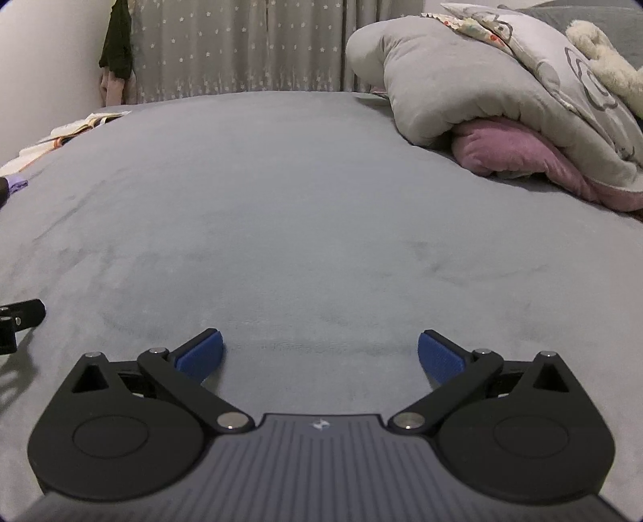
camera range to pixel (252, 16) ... 1583 mm
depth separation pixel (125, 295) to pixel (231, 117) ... 483 mm
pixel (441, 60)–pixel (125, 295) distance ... 562 mm
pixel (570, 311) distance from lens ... 165 mm
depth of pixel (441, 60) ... 407 mm
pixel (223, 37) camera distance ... 1680 mm
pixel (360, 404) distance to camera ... 124 mm
